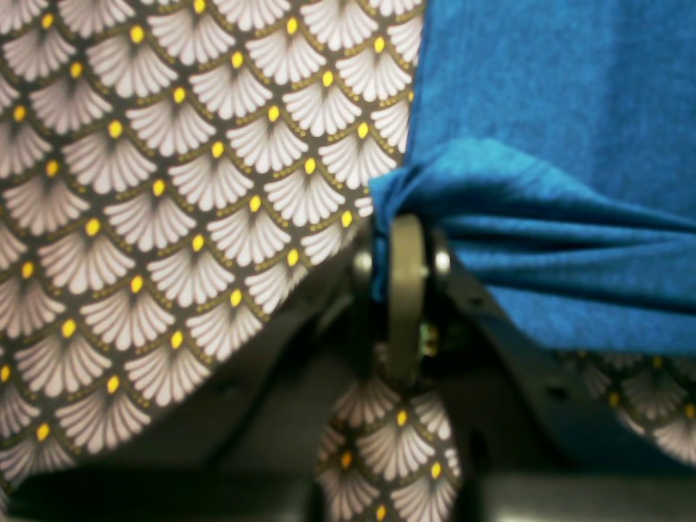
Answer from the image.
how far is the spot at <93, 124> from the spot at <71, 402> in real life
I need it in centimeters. 11.4 cm.
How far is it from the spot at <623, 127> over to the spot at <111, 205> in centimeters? 23.1 cm.
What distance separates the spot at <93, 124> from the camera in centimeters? 17.6 cm.
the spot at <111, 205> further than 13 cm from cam Yes.
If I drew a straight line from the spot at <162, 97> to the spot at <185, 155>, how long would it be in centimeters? 2.7 cm.
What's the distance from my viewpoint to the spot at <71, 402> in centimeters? 16.8 cm.
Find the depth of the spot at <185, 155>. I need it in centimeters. 17.6 cm.
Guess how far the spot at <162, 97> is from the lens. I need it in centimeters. 17.8 cm.
